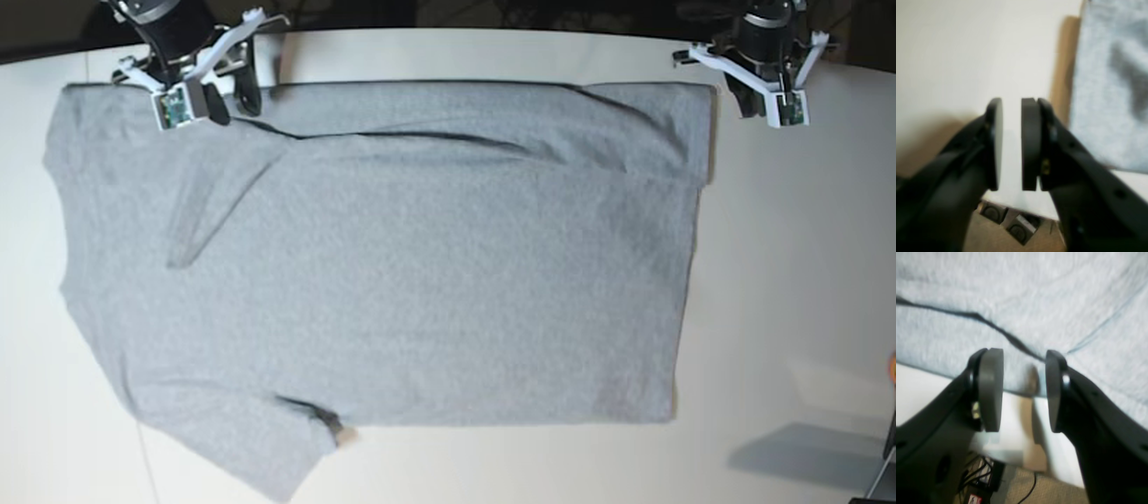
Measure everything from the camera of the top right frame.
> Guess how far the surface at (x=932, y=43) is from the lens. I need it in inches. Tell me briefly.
Somewhere near 7.5 inches.
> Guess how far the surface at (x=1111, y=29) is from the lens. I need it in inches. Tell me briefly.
Somewhere near 5.7 inches.
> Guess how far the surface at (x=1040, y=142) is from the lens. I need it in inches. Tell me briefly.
Somewhere near 3.8 inches.
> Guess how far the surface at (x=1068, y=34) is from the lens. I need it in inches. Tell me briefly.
Somewhere near 6.4 inches.
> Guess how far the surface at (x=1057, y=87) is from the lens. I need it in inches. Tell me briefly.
Somewhere near 6.4 inches.
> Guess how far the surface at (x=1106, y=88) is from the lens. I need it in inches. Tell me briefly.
Somewhere near 5.7 inches.
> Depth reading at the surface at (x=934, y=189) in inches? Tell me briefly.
Roughly 2.4 inches.
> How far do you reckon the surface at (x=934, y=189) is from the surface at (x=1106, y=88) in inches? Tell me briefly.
Around 4.8 inches.
